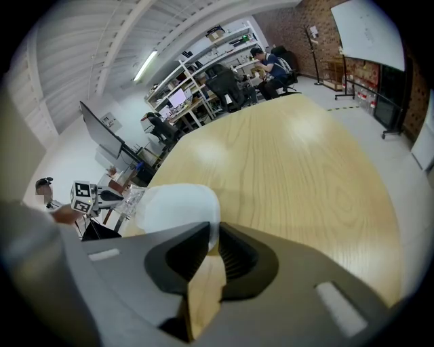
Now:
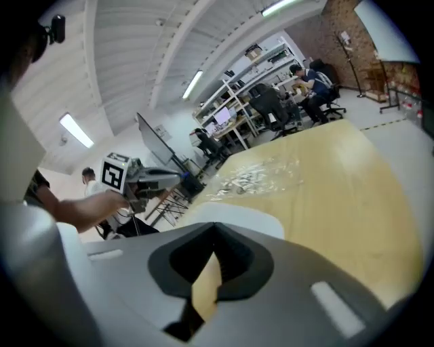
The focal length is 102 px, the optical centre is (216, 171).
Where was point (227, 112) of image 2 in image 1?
[182, 94]
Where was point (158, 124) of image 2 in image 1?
[106, 112]
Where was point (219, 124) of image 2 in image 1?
[174, 107]
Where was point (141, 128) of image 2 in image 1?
[86, 119]
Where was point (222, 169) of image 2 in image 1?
[173, 151]
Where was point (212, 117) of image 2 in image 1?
[167, 100]
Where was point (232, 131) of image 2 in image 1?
[188, 114]
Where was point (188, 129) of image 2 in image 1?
[140, 115]
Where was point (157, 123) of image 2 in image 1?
[105, 111]
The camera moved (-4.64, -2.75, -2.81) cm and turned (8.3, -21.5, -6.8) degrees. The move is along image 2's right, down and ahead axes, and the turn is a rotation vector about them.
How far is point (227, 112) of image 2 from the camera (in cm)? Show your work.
Match in image 1: (182, 94)
Lens distortion: too large to triangulate
Depth by eye ≈ 271.6 cm
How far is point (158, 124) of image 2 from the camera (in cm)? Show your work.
Match in image 1: (106, 112)
Lens distortion: too large to triangulate
Depth by eye ≈ 287.9 cm
